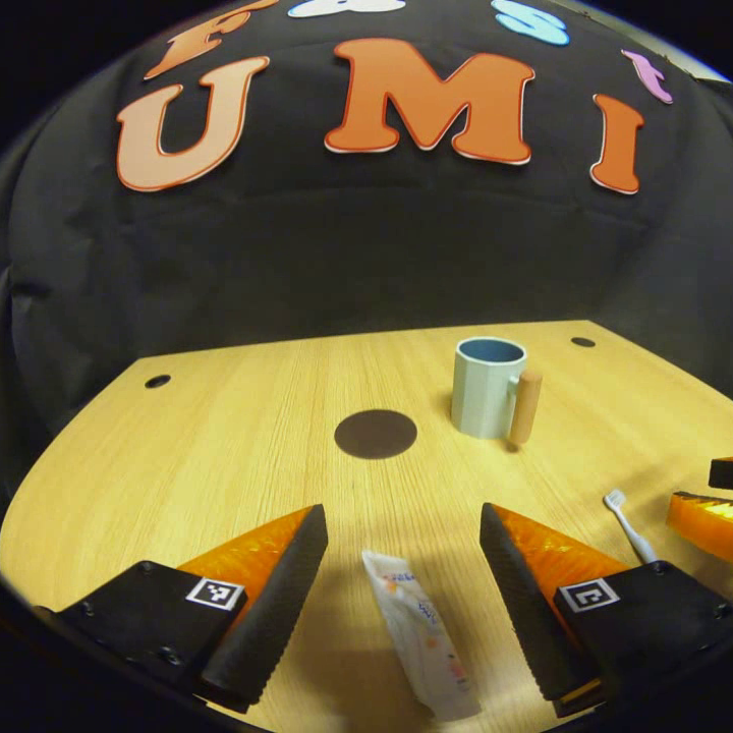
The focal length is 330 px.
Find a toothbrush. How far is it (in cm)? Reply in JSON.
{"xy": [614, 500], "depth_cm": 22.4}
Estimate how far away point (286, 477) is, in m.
0.270
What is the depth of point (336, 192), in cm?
44.4
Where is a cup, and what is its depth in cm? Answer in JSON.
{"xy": [497, 385], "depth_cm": 29.0}
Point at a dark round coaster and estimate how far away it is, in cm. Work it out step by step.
Position in the image: (375, 434)
Edge pixels: (334, 434), (416, 434)
Size in the image = 416 - 334 = 82 px
Real size ≈ 8.6 cm
Depth = focal length × real size / size in the image = 330 × 8.6 / 82 = 34.6 cm
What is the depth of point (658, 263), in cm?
54.9
